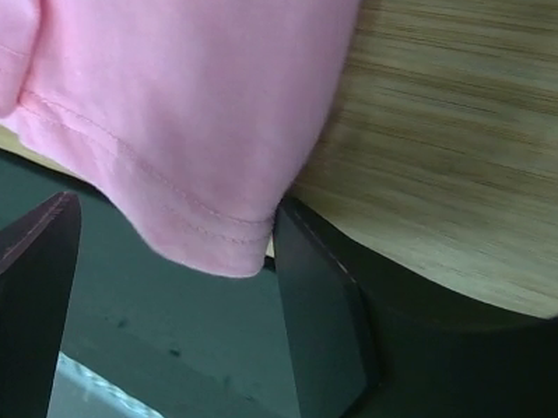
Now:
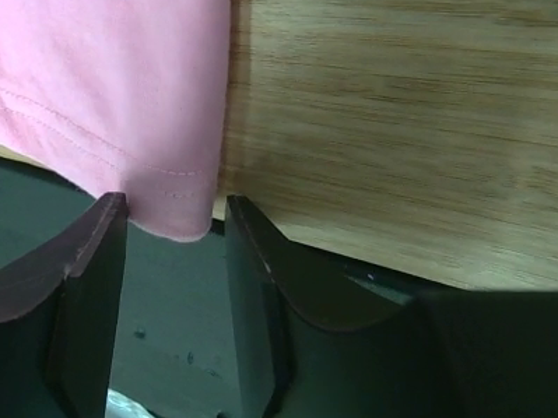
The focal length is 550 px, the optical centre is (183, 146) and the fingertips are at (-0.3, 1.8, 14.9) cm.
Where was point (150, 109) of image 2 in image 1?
[227, 157]
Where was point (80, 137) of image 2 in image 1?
[138, 168]
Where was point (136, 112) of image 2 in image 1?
[208, 155]
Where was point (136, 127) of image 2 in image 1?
[204, 170]
